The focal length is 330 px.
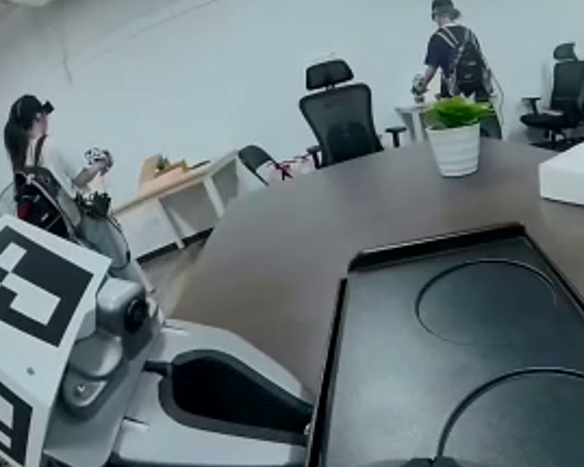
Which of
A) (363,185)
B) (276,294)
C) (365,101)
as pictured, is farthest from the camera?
(365,101)

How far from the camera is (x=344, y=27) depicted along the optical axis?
294.2cm

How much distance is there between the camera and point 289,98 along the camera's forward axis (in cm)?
320.0

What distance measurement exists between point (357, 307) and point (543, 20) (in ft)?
13.43

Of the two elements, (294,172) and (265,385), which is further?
(294,172)

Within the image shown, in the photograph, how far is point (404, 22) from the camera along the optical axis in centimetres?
283.7

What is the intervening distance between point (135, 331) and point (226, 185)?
3234 mm

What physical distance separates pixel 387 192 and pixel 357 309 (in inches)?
19.12

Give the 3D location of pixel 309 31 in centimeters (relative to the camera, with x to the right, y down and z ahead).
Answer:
(3.8, -185.3, 299.9)

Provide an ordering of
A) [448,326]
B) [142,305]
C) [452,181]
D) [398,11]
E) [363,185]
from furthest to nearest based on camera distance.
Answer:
[398,11], [363,185], [452,181], [142,305], [448,326]

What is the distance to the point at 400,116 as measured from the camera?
3.10 m

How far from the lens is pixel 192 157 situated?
3460 millimetres

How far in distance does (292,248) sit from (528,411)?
1.500ft

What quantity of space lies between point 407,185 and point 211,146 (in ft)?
9.94

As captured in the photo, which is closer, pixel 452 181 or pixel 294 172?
pixel 452 181

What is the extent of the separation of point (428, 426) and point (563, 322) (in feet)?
0.29

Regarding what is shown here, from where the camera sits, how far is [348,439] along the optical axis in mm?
119

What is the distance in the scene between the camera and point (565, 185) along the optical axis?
1.146ft

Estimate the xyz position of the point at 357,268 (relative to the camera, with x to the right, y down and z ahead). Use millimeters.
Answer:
(47, 25, 243)

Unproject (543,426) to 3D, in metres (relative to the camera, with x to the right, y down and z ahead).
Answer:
(0.086, 0.070, 0.080)

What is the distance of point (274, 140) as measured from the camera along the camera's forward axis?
332.4 centimetres

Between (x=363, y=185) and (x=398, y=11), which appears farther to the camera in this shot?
(x=398, y=11)

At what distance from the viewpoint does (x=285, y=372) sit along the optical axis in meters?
0.20
